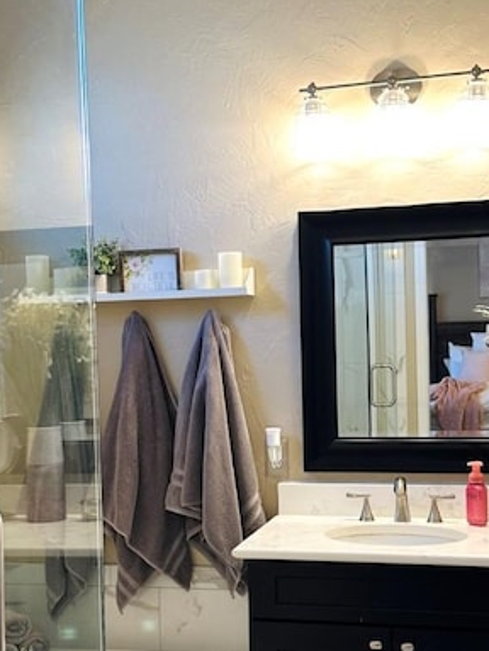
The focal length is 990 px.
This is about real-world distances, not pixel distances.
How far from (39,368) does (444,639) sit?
1.34m

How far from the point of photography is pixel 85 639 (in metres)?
1.66

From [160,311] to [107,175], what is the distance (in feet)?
1.57

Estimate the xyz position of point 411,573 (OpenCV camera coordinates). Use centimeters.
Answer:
(42, 62, 243)

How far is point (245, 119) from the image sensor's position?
3.10 m

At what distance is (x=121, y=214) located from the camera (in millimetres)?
3191

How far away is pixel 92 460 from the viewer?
1740 millimetres

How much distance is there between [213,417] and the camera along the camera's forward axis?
9.67 ft

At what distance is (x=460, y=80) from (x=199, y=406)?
1.23 metres

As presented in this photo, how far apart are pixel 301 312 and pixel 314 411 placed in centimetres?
30

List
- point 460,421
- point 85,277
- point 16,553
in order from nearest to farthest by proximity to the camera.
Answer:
point 16,553 → point 85,277 → point 460,421

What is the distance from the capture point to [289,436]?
304 cm

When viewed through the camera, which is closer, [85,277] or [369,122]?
[85,277]

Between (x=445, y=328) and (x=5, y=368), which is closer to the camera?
(x=5, y=368)

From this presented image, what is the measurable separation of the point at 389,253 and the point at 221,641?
129cm

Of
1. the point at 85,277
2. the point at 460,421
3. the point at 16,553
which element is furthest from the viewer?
the point at 460,421

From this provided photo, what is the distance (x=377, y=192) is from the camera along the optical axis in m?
3.00

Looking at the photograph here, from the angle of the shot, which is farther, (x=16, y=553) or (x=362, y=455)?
(x=362, y=455)

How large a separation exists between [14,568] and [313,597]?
3.88ft

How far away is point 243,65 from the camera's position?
310 centimetres

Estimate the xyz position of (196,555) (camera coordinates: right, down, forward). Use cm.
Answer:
(-15, 72, 303)

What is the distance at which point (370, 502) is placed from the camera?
292cm

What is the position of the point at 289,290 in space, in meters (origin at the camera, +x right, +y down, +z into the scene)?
(0.14, -0.10, 3.05)
